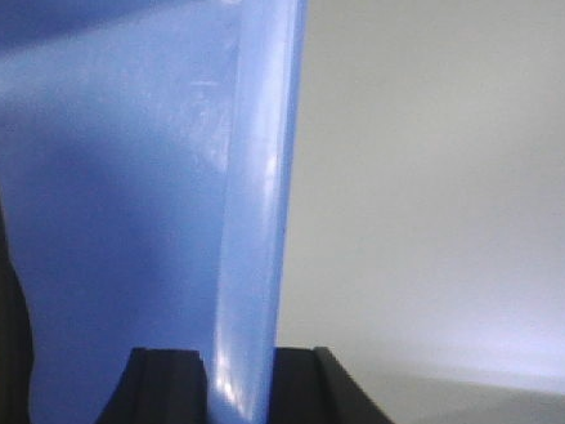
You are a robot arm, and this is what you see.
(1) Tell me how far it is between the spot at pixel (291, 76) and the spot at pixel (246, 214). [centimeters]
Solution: 2.6 centimetres.
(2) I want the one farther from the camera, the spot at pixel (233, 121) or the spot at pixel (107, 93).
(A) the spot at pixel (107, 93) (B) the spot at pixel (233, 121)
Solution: A
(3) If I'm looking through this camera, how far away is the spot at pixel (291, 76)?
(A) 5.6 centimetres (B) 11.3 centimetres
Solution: B
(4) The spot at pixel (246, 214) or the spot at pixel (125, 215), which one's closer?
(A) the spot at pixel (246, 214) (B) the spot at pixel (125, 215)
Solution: A
